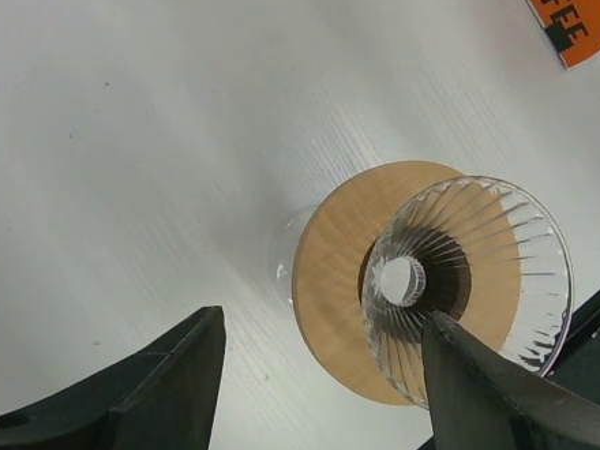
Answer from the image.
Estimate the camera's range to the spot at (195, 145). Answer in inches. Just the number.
14.6
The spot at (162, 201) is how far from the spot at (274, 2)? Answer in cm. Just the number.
16.1
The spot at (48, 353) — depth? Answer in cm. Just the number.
34.5
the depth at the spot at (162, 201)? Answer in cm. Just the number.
36.4
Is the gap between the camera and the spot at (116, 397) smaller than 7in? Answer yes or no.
Yes.
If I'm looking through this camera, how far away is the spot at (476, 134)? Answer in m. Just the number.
0.428
